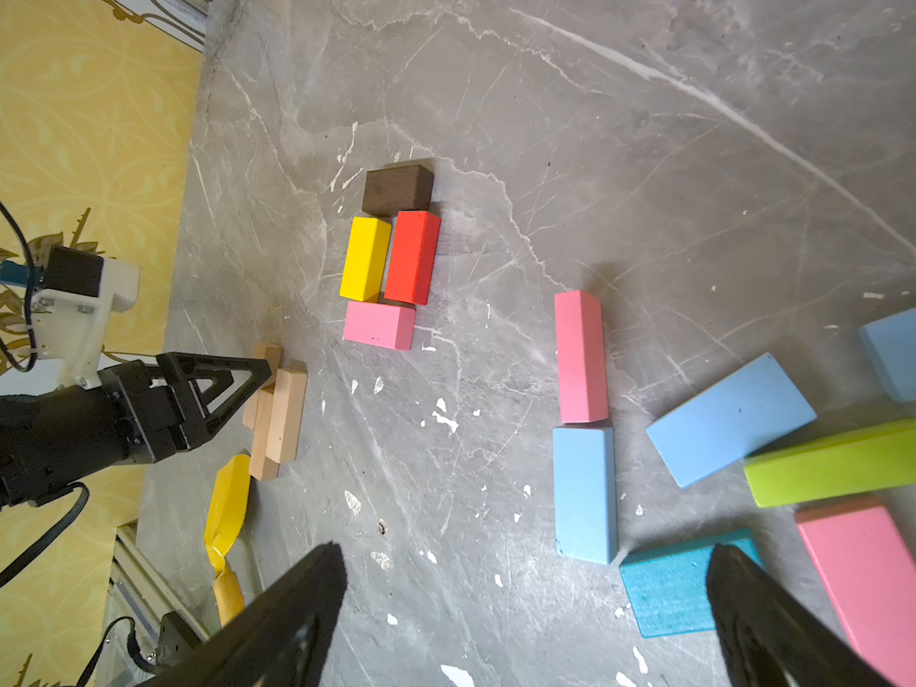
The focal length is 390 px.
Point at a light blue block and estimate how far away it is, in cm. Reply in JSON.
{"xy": [755, 406], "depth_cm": 16.0}
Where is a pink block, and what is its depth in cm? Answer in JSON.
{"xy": [896, 631], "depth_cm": 13.4}
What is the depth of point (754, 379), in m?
0.160
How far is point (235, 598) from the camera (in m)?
0.341
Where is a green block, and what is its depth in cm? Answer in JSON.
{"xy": [908, 451], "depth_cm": 12.5}
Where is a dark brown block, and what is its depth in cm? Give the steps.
Location: (397, 187)
Endpoints: (394, 167), (400, 210)
Size in pixels = sqrt((400 - 394)^2 + (210 - 167)^2) = 43 px
Actual size ≈ 3.2 cm
Distance from the camera = focal length * actual size / size in pixels = 390 * 3.2 / 43 = 29.0 cm
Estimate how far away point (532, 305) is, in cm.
23.5
